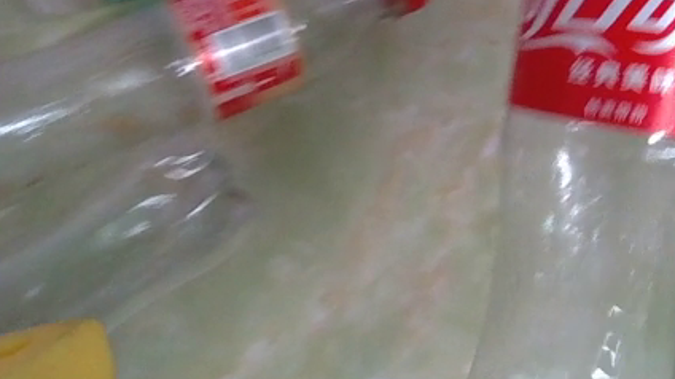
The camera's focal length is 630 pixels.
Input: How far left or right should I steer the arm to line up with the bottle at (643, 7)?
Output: Around 5.2 cm right.
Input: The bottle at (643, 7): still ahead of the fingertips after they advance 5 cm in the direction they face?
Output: Yes
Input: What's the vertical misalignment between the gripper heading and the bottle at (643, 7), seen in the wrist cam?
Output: Jog 2.4 cm up.
